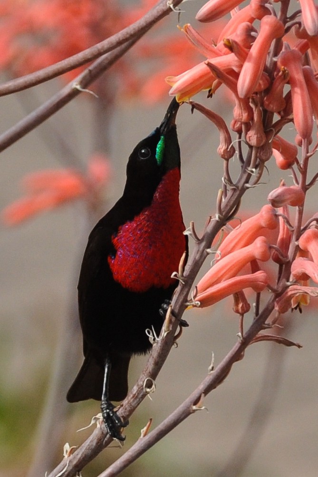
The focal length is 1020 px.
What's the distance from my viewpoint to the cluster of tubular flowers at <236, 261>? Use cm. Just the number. 35.8
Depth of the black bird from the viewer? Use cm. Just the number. 43.7
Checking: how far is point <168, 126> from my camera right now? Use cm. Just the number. 39.6
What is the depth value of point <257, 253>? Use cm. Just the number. 35.3
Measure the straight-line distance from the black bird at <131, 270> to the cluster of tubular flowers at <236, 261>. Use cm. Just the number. 8.9
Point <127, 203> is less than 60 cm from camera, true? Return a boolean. true
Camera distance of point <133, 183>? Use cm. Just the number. 43.1
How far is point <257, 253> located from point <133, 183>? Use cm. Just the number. 9.4
